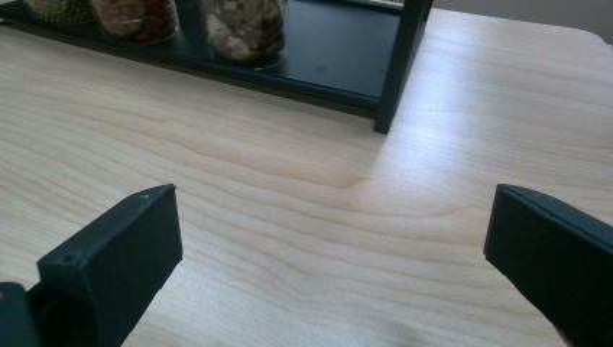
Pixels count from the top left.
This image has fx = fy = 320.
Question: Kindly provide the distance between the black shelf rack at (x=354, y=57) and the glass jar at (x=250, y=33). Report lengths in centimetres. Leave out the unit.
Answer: 8.6

